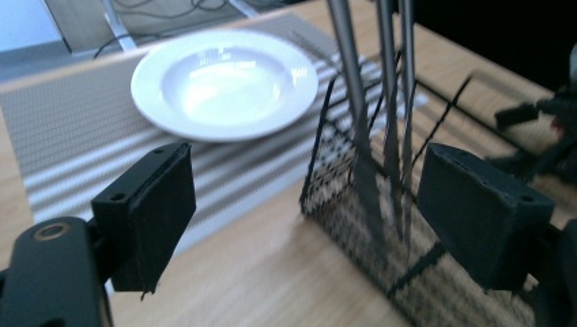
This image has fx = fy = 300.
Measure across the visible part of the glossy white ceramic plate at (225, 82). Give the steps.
True span: about 20.5 cm
Opposite edges: (131, 85), (317, 85)
Span in the image = 317 - 131 = 186 px
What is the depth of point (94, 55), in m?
1.439
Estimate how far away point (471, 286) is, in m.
0.237
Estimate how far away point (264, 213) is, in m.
0.268
